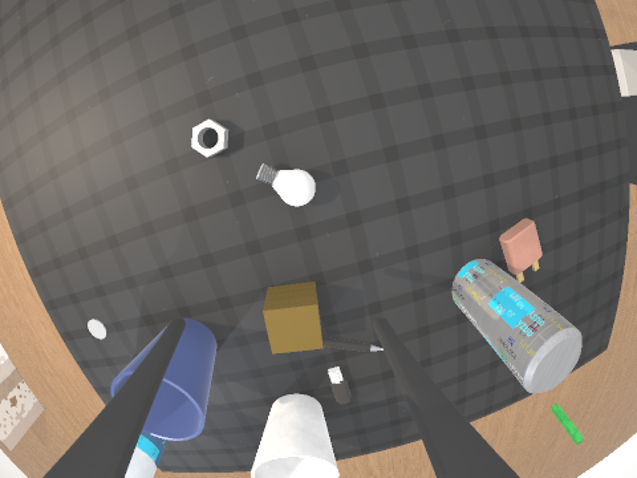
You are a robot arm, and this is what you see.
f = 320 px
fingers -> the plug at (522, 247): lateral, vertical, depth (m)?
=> right by 0.223, up by 0.003, forward by 0.091
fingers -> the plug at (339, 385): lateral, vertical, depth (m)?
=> right by 0.059, down by 0.147, forward by 0.104
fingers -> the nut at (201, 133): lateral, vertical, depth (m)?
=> left by 0.061, up by 0.090, forward by 0.121
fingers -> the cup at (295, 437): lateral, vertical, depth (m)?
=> right by 0.013, down by 0.161, forward by 0.051
